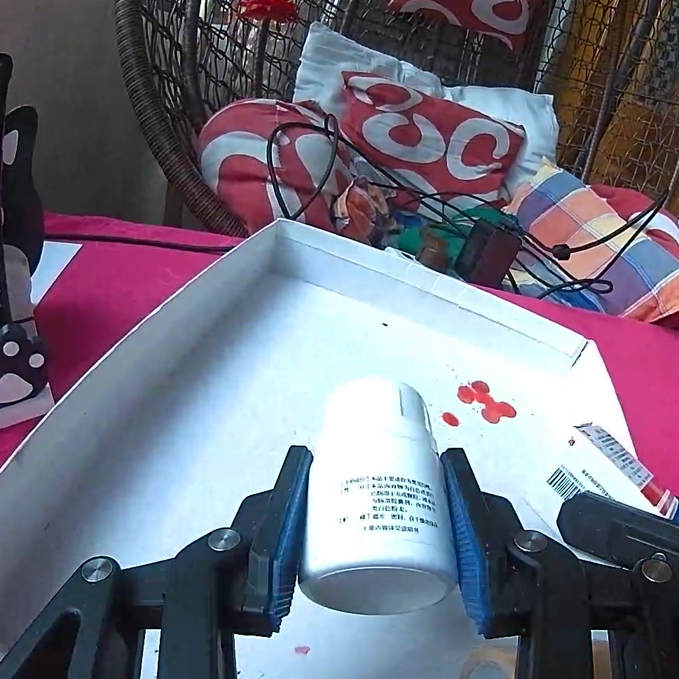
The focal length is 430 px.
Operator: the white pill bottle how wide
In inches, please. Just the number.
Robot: 1.3
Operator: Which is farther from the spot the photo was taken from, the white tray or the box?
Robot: white tray
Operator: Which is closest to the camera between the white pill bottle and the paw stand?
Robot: white pill bottle
